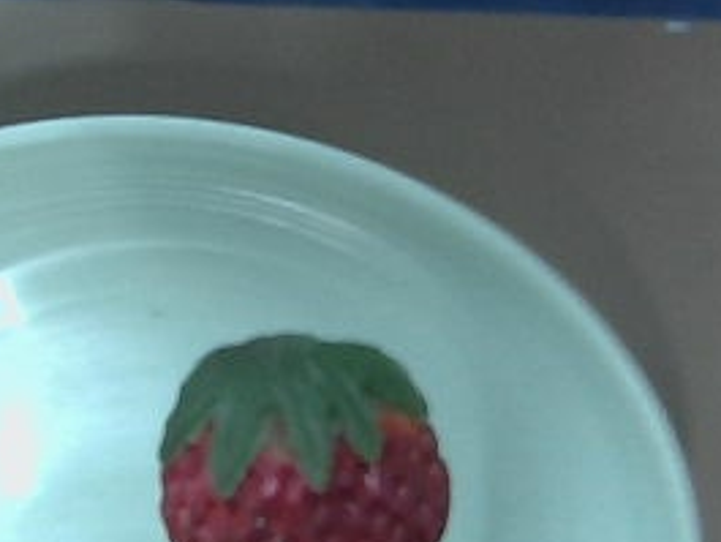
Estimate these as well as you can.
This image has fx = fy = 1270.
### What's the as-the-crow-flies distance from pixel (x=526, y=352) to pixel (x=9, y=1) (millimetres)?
about 106 millimetres

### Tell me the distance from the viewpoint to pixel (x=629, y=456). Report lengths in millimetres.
about 232 millimetres

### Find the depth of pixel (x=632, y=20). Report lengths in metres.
about 0.222 metres

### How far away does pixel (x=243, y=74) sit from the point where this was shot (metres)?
about 0.218 metres

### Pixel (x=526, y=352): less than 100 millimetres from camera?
no

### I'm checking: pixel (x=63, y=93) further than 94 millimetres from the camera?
yes

